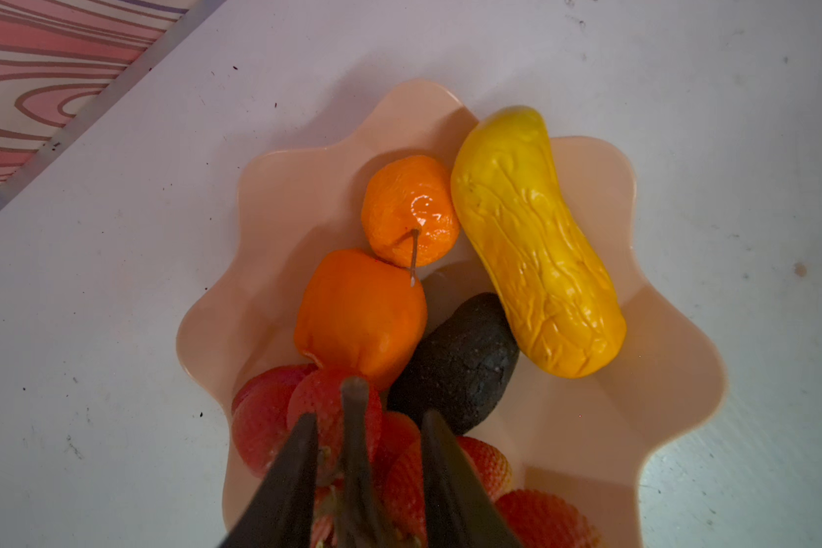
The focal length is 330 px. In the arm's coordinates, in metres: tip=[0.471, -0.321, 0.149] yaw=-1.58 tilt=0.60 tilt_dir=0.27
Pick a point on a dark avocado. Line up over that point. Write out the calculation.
Dark avocado: at (458, 372)
Spot straight below the gripper: (386, 374)
Error right in the image ≈ 0.036 m
Error up in the image ≈ -0.002 m
Image right, in the arm's axes = (cos(yaw), sin(yaw)) = (cos(-1.58), sin(-1.58)) = (-0.009, -1.000)
Image up, in the arm's axes = (-sin(yaw), cos(yaw)) = (1.000, -0.009)
Move = error right · image right + error up · image up = 0.036 · (-0.009, -1.000) + (-0.002) · (1.000, -0.009) = (-0.002, -0.036) m
Goal = tip + move = (0.471, -0.321) + (-0.002, -0.036) = (0.469, -0.357) m
Distance to move = √((-0.002)² + (-0.036)²) = 0.036 m
Lined up before moving (within 0.02 m)? 0.036 ≥ 0.02, so no
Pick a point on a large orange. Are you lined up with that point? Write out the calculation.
Large orange: at (362, 310)
Spot straight below the gripper: (386, 374)
Error right in the image ≈ -0.011 m
Error up in the image ≈ 0.029 m
Image right, in the arm's axes = (cos(yaw), sin(yaw)) = (cos(-1.58), sin(-1.58)) = (-0.009, -1.000)
Image up, in the arm's axes = (-sin(yaw), cos(yaw)) = (1.000, -0.009)
Move = error right · image right + error up · image up = -0.011 · (-0.009, -1.000) + 0.029 · (1.000, -0.009) = (0.029, 0.011) m
Goal = tip + move = (0.471, -0.321) + (0.029, 0.011) = (0.500, -0.310) m
Distance to move = √(0.029² + 0.011²) = 0.031 m
Lined up (within 0.02 m)? 0.031 ≥ 0.02, so no
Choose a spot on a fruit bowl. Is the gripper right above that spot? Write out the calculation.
Fruit bowl: at (576, 433)
Spot straight below the gripper: (386, 374)
Error right in the image ≈ 0.096 m
Error up in the image ≈ -0.032 m
Image right, in the arm's axes = (cos(yaw), sin(yaw)) = (cos(-1.58), sin(-1.58)) = (-0.009, -1.000)
Image up, in the arm's axes = (-sin(yaw), cos(yaw)) = (1.000, -0.009)
Move = error right · image right + error up · image up = 0.096 · (-0.009, -1.000) + (-0.032) · (1.000, -0.009) = (-0.033, -0.096) m
Goal = tip + move = (0.471, -0.321) + (-0.033, -0.096) = (0.438, -0.417) m
Distance to move = √((-0.033)² + (-0.096)²) = 0.102 m
Lined up (within 0.02 m)? 0.102 ≥ 0.02, so no
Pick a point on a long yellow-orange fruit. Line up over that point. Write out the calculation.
Long yellow-orange fruit: at (553, 284)
Spot straight below the gripper: (386, 374)
Error right in the image ≈ 0.074 m
Error up in the image ≈ 0.041 m
Image right, in the arm's axes = (cos(yaw), sin(yaw)) = (cos(-1.58), sin(-1.58)) = (-0.009, -1.000)
Image up, in the arm's axes = (-sin(yaw), cos(yaw)) = (1.000, -0.009)
Move = error right · image right + error up · image up = 0.074 · (-0.009, -1.000) + 0.041 · (1.000, -0.009) = (0.040, -0.074) m
Goal = tip + move = (0.471, -0.321) + (0.040, -0.074) = (0.511, -0.395) m
Distance to move = √(0.040² + (-0.074)²) = 0.084 m
Lined up before moving (within 0.02 m)? 0.084 ≥ 0.02, so no
